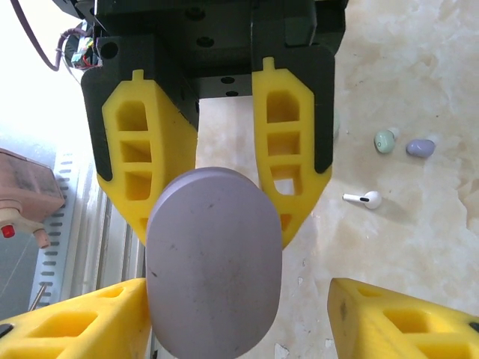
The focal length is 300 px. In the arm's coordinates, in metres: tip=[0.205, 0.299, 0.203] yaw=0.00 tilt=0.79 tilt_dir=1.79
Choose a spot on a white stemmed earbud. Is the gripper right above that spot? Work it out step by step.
White stemmed earbud: pixel (364, 199)
Spot straight below the gripper: (241, 293)
Offset right in the image ≈ 0.076 m
Offset up in the image ≈ 0.072 m
Image right, in the arm's axes = (cos(yaw), sin(yaw)) = (cos(0.00), sin(0.00)) = (1.000, 0.000)
Image up, in the arm's axes = (-sin(yaw), cos(yaw)) = (0.000, 1.000)
Move = offset right × image right + offset up × image up = 0.076 × (1.000, 0.000) + 0.072 × (0.000, 1.000) = (0.076, 0.072) m
Goal = tip + move = (0.205, 0.299) + (0.076, 0.072) = (0.281, 0.371) m
Distance to move = √(0.076² + 0.072²) = 0.105 m
Lined up (within 0.02 m)? 0.105 ≥ 0.02, so no
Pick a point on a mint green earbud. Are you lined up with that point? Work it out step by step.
Mint green earbud: pixel (385, 140)
Spot straight below the gripper: (241, 293)
Offset right in the image ≈ 0.101 m
Offset up in the image ≈ 0.126 m
Image right, in the arm's axes = (cos(yaw), sin(yaw)) = (cos(0.00), sin(0.00)) = (1.000, 0.000)
Image up, in the arm's axes = (-sin(yaw), cos(yaw)) = (0.000, 1.000)
Move = offset right × image right + offset up × image up = 0.101 × (1.000, 0.000) + 0.126 × (0.000, 1.000) = (0.101, 0.126) m
Goal = tip + move = (0.205, 0.299) + (0.101, 0.126) = (0.306, 0.425) m
Distance to move = √(0.101² + 0.126²) = 0.161 m
Lined up (within 0.02 m)? 0.161 ≥ 0.02, so no
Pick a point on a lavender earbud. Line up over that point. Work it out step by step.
Lavender earbud: pixel (420, 147)
Spot straight below the gripper: (241, 293)
Offset right in the image ≈ 0.130 m
Offset up in the image ≈ 0.116 m
Image right, in the arm's axes = (cos(yaw), sin(yaw)) = (cos(0.00), sin(0.00)) = (1.000, 0.000)
Image up, in the arm's axes = (-sin(yaw), cos(yaw)) = (0.000, 1.000)
Move = offset right × image right + offset up × image up = 0.130 × (1.000, 0.000) + 0.116 × (0.000, 1.000) = (0.130, 0.116) m
Goal = tip + move = (0.205, 0.299) + (0.130, 0.116) = (0.335, 0.415) m
Distance to move = √(0.130² + 0.116²) = 0.174 m
Lined up before moving (within 0.02 m)? 0.174 ≥ 0.02, so no
